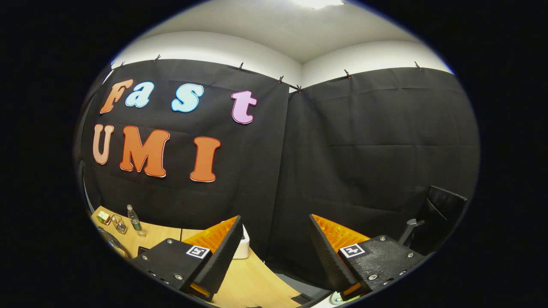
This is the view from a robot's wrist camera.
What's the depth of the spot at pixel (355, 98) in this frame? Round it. The spot at pixel (355, 98) sits about 55 cm away.
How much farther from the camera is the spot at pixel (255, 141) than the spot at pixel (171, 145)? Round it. Approximately 26 cm.
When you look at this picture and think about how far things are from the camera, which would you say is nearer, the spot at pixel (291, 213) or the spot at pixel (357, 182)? The closer one is the spot at pixel (357, 182).
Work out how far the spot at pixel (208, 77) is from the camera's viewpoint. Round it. The camera is 62 cm from the spot at pixel (208, 77).
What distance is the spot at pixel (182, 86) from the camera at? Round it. It's roughly 53 cm from the lens.
